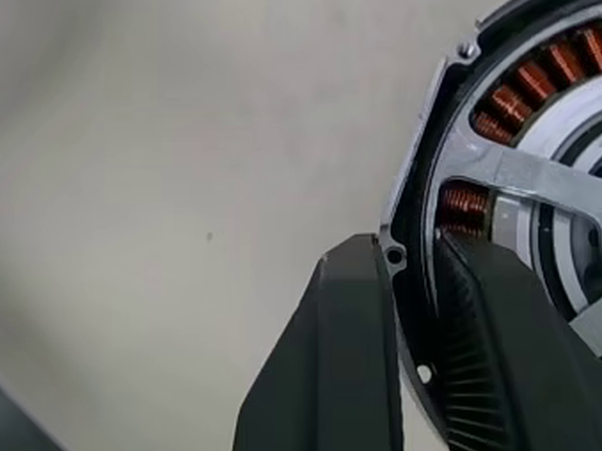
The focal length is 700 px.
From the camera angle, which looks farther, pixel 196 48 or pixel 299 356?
pixel 196 48

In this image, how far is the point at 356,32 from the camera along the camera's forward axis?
156mm

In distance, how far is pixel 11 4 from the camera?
0.628 feet

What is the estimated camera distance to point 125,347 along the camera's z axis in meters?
0.167

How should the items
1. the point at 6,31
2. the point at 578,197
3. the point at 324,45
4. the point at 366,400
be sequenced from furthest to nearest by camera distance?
1. the point at 6,31
2. the point at 324,45
3. the point at 578,197
4. the point at 366,400

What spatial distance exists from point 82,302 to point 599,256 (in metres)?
0.122

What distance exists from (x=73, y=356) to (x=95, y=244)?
27 millimetres

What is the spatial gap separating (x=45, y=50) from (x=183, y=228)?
0.065 m

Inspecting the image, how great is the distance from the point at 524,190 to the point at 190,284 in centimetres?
9.0

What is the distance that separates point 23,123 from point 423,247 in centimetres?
12.7

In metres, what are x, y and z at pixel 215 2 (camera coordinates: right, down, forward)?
(-0.021, -0.055, 0.170)

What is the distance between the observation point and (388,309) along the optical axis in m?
0.074

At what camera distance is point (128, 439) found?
164mm

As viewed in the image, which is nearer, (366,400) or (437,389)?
(366,400)

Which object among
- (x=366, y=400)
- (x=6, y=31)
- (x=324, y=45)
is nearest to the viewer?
(x=366, y=400)

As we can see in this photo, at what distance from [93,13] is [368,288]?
0.137 metres

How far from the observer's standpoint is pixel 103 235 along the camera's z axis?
0.172 metres

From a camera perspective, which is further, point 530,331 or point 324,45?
point 324,45

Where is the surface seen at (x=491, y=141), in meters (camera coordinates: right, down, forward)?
(0.027, -0.012, 0.097)

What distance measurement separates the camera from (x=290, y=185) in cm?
15.7

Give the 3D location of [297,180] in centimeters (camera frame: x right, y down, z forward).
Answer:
(-0.1, -1.0, 15.7)

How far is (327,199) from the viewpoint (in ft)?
0.505

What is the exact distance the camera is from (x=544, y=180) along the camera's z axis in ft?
0.309
